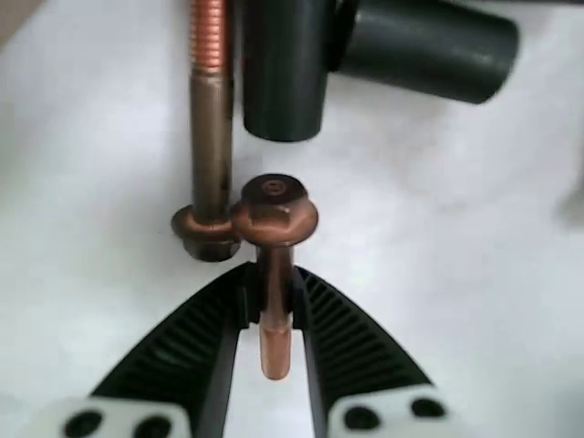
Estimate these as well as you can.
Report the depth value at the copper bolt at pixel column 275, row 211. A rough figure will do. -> Roughly 10cm.
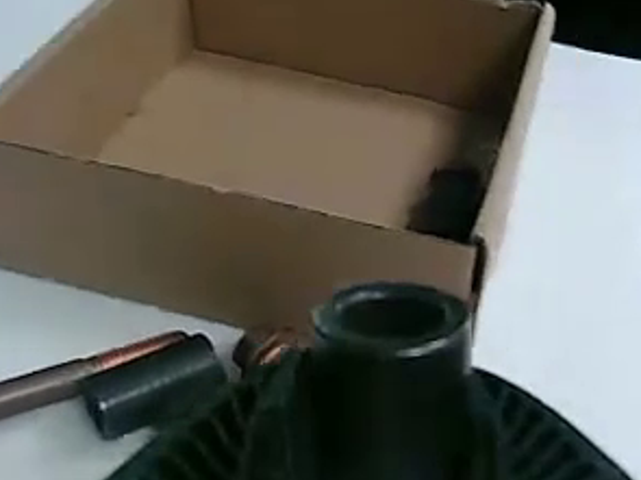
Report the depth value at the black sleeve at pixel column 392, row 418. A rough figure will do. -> Roughly 12cm.
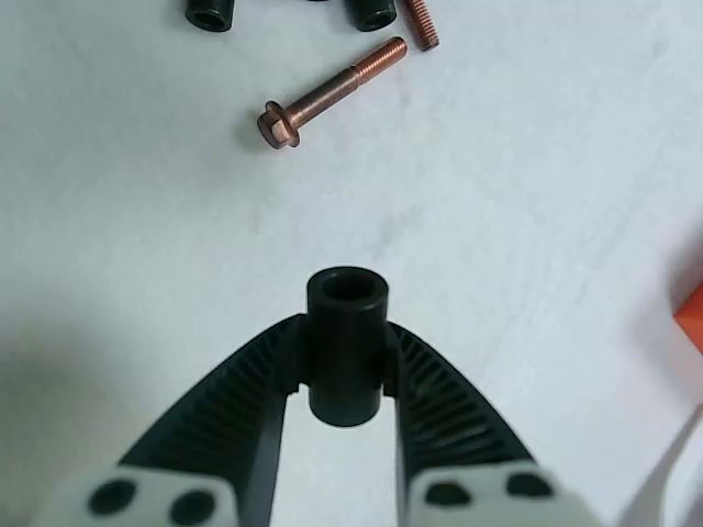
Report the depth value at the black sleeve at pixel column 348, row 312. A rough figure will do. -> Roughly 12cm.
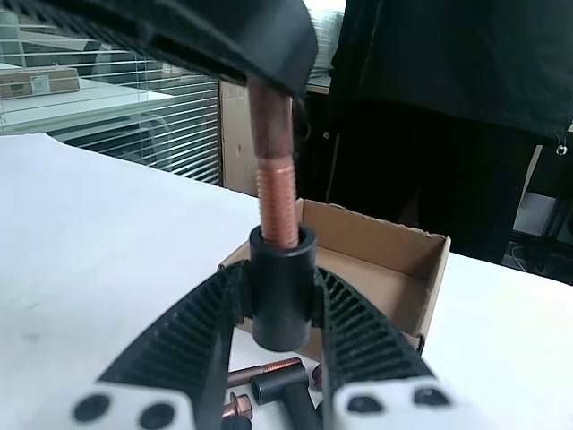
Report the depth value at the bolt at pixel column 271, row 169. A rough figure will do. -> Roughly 11cm.
